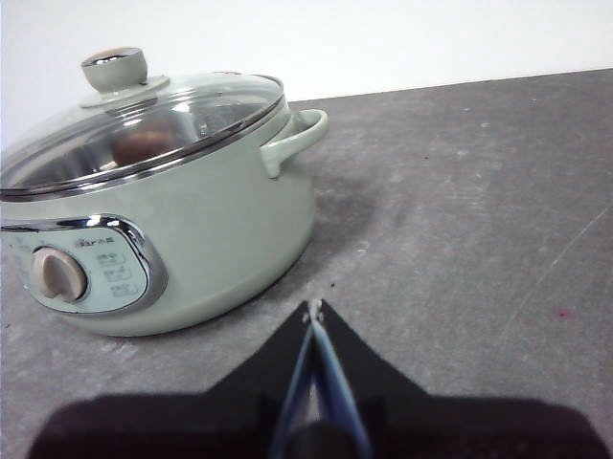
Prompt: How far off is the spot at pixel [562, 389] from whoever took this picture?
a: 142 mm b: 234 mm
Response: b

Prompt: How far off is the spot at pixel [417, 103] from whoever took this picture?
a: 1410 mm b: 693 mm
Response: b

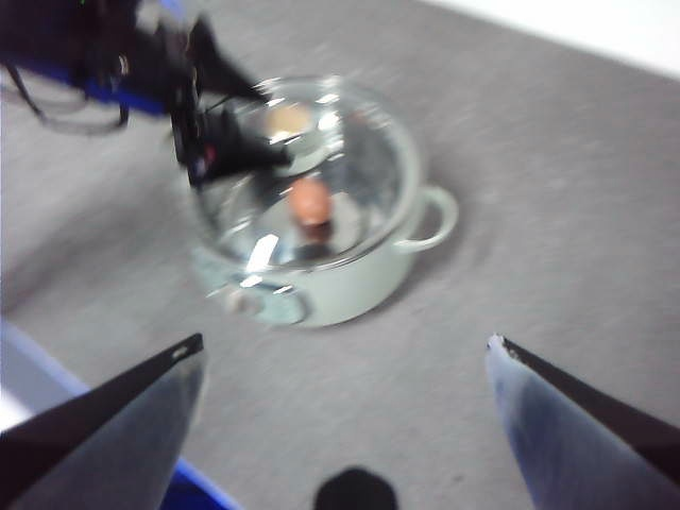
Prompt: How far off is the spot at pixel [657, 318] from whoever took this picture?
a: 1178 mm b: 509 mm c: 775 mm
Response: b

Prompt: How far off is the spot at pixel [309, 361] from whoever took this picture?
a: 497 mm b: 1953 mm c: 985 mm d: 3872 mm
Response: a

